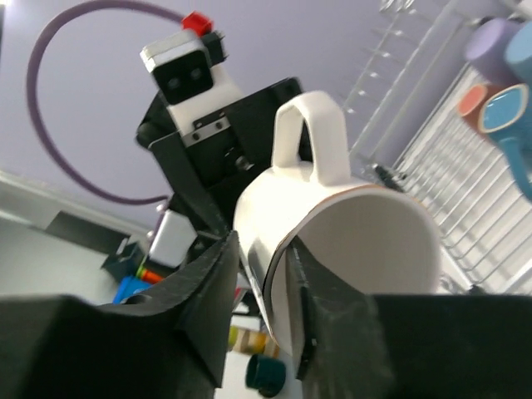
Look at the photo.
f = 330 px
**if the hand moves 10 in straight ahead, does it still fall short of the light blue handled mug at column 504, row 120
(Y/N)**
N

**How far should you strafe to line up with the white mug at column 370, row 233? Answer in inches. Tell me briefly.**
Roughly 2.1 in to the right.

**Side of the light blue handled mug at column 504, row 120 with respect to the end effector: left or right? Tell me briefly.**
Going by the photo, right.

